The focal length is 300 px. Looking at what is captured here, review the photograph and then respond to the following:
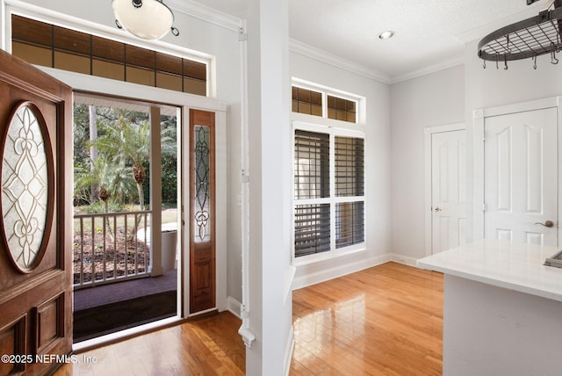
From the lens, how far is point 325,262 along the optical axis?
4.17 metres

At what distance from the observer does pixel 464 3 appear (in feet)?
9.55

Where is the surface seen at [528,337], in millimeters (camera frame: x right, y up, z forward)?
(1206, -730, 1445)

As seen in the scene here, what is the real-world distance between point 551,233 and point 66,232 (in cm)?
437

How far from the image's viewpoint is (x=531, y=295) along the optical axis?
1.43m

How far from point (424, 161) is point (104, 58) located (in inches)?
173

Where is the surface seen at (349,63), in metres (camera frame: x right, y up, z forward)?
(1.03, 1.86, 4.43)

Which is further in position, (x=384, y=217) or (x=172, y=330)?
(x=384, y=217)

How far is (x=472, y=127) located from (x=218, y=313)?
3.52 m

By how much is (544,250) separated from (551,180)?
5.06ft

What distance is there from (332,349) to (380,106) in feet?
12.8

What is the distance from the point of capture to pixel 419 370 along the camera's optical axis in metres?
2.13

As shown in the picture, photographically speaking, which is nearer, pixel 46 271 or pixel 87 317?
pixel 46 271

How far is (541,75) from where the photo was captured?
3014 millimetres

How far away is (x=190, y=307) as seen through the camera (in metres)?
2.91

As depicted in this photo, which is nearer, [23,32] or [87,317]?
[23,32]

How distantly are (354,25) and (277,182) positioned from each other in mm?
2563

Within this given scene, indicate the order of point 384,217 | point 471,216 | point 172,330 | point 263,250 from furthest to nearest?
point 384,217 > point 471,216 > point 172,330 > point 263,250

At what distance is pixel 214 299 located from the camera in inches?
121

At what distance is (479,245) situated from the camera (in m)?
2.05

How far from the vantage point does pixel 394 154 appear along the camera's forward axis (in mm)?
5105

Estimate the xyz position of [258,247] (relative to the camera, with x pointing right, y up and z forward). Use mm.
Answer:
(-132, -348, 1741)

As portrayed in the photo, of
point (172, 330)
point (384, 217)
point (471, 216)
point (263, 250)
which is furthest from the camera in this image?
point (384, 217)
